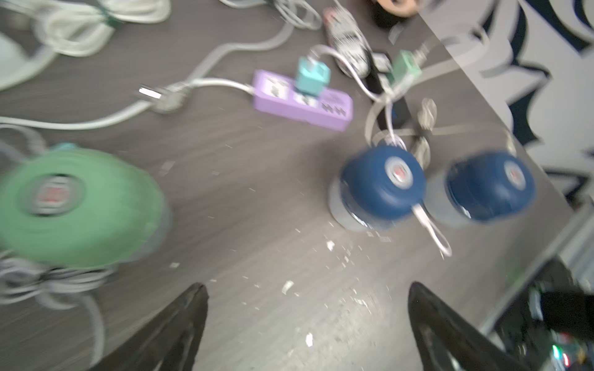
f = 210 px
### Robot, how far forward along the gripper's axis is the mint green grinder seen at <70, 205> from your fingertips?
5.8cm.

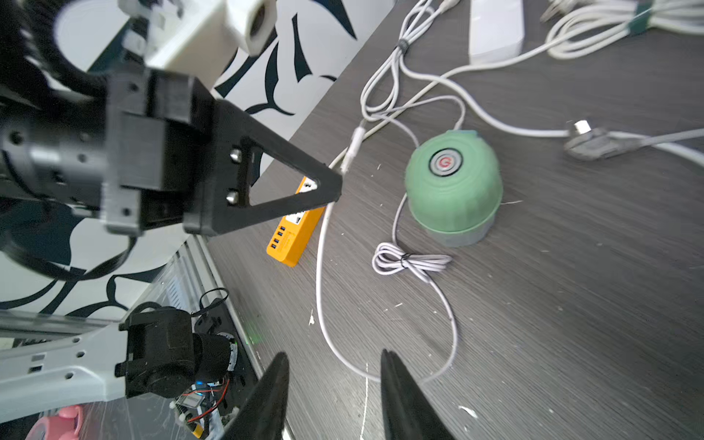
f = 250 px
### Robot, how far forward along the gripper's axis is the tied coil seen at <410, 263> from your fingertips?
18.2cm.

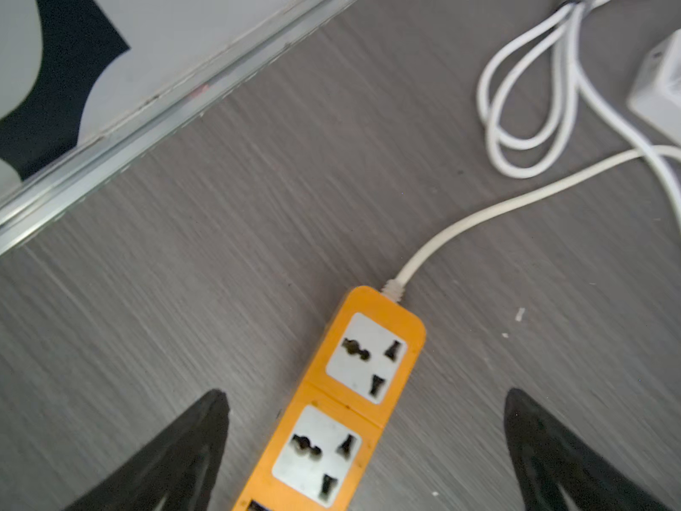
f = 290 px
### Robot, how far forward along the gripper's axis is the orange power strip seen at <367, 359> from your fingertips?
4.5cm.

